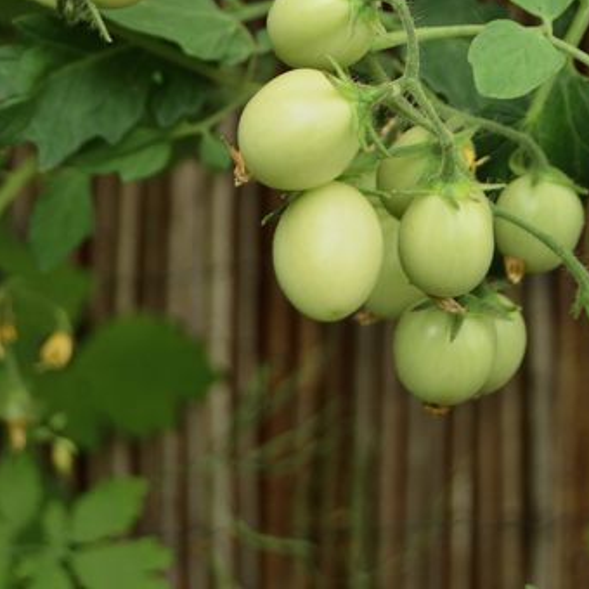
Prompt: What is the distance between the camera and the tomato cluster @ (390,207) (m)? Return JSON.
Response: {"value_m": 0.617}

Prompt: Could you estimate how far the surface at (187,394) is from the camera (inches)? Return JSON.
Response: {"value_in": 41.1}

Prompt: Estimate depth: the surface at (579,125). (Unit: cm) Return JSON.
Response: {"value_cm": 68.0}

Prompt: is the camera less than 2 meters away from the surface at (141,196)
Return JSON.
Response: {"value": true}

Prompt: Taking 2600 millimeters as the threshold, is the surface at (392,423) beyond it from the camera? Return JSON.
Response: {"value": false}

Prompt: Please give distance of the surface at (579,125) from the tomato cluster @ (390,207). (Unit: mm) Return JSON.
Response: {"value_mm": 86}

